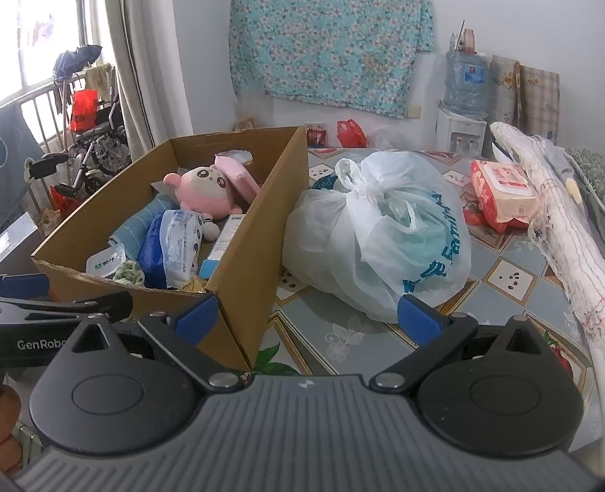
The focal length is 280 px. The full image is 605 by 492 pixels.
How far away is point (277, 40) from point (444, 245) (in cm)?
193.0

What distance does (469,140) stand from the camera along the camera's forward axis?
4.817 ft

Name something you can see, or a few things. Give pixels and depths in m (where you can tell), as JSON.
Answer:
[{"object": "blue wipes pack", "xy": [170, 242], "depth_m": 0.358}, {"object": "red-and-white wipes packet", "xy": [503, 193], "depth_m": 0.357}, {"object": "water dispenser", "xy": [461, 114]}, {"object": "long wrapped roll", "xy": [560, 227]}, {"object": "tied white plastic bag", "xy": [382, 231], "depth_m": 0.249}, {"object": "pink plush toy", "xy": [204, 193], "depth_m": 0.431}]

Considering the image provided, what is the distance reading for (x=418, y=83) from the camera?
157.1 cm

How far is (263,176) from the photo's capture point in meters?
0.541

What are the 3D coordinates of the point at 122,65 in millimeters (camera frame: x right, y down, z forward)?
(-1073, -984, 1182)

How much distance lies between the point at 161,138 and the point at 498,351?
181.2cm

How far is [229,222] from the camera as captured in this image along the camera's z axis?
16.87 inches

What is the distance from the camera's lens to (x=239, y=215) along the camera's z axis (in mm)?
442

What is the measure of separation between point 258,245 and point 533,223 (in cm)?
40.8

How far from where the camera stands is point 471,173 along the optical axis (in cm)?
47.5

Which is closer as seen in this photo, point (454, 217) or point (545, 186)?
point (454, 217)

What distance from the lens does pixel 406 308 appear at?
0.118 meters

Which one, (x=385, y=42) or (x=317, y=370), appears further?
(x=385, y=42)

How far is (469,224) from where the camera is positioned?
0.385 meters

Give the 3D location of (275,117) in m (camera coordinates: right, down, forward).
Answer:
(-0.220, -0.859, 1.967)

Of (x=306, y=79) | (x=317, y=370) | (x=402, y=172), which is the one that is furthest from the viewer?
(x=306, y=79)

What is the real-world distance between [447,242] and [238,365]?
8.73 inches
